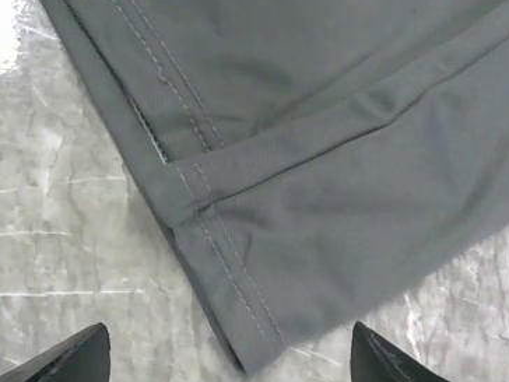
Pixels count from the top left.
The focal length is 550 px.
Q1. my fingertips and the grey cloth at 333,112, less than 20 centimetres apart?
A1. Yes

